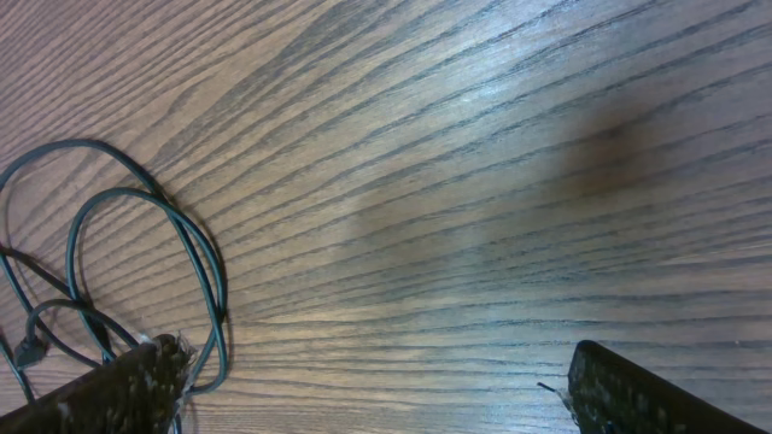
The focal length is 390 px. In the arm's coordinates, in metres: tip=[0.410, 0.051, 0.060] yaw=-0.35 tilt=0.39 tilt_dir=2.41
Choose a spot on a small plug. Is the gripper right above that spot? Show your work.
Small plug: pixel (30, 350)
Where the gripper would land: (444, 257)
Gap right in the image ≈ -0.323 m
Gap up in the image ≈ -0.128 m
Image right, in the arm's axes = (cos(yaw), sin(yaw)) = (cos(-0.35), sin(-0.35)) = (0.939, -0.343)
Image up, in the arm's axes = (-sin(yaw), cos(yaw)) = (0.343, 0.939)
Move = gap right * image right + gap up * image up = -0.323 * (0.939, -0.343) + (-0.128) * (0.343, 0.939) = (-0.347, -0.009) m
Goal = tip + move = (0.410, 0.051) + (-0.347, -0.009) = (0.063, 0.042) m
Length of the move = sqrt((-0.347)^2 + (-0.009)^2) = 0.347 m
Lined up (within 0.02 m)? 0.347 >= 0.02, so no
